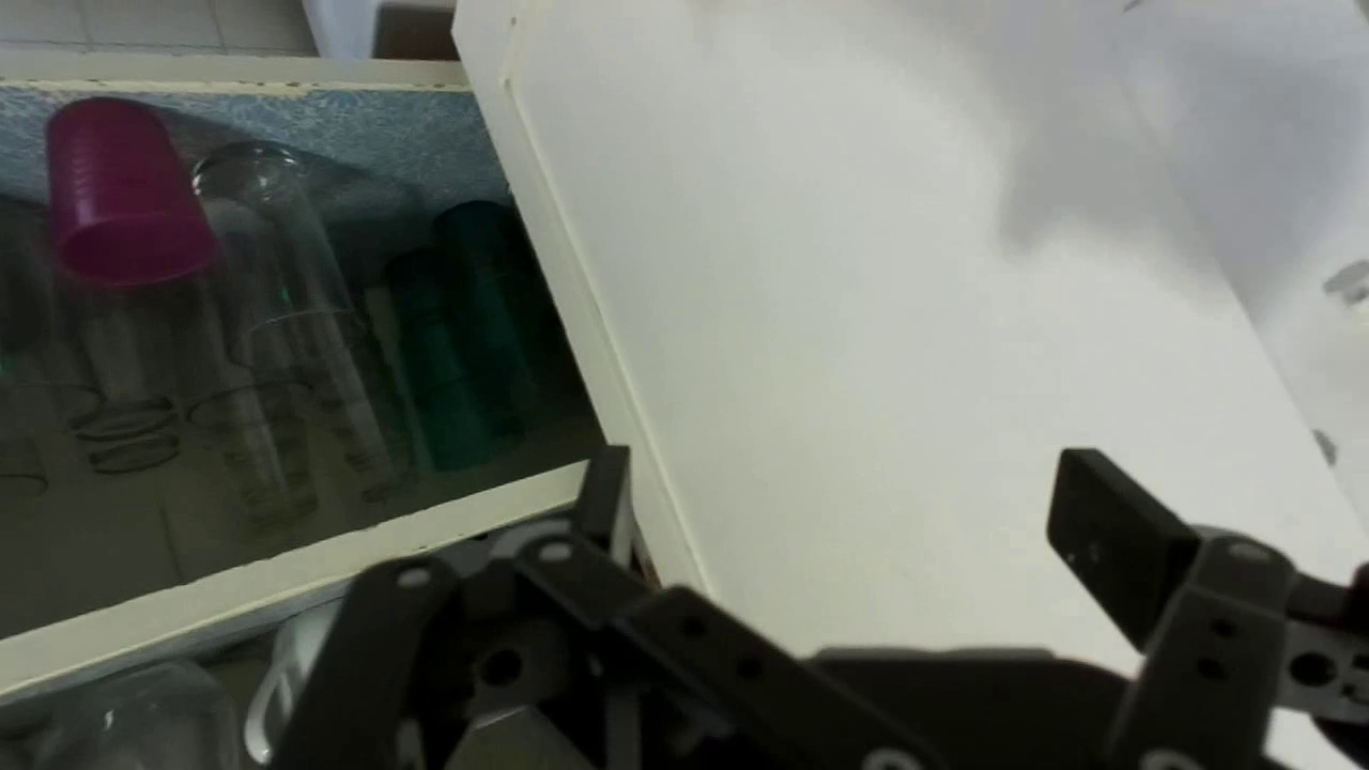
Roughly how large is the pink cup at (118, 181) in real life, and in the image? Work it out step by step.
Actual size ≈ 10.4 cm
Endpoints: (98, 97), (144, 284)
Size in the image = √((144 - 98)² + (284 - 97)²) = 193 px
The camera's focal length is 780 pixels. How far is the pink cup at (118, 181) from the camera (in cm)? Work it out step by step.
Distance = focal length × actual size / size in the image = 780 × 10.4 / 193 = 42.0 cm
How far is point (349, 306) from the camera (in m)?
0.511
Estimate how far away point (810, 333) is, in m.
0.353
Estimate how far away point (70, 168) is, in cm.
42.2
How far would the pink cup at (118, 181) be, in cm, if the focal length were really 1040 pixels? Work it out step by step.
Distance = focal length × actual size / size in the image = 1040 × 10.4 / 193 = 56.0 cm
